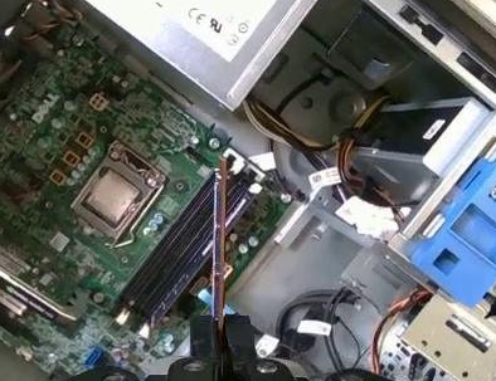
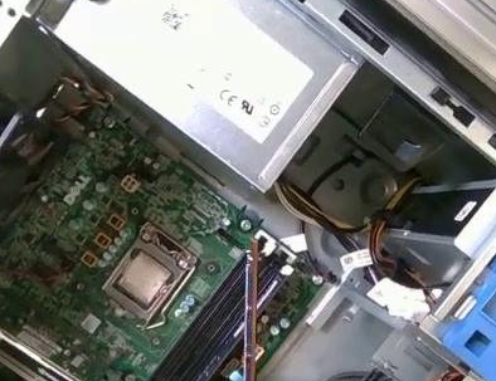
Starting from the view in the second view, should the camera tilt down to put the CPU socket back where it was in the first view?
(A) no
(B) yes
B
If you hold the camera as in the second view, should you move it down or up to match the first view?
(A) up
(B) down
B
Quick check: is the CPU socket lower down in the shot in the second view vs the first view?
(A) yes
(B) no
A
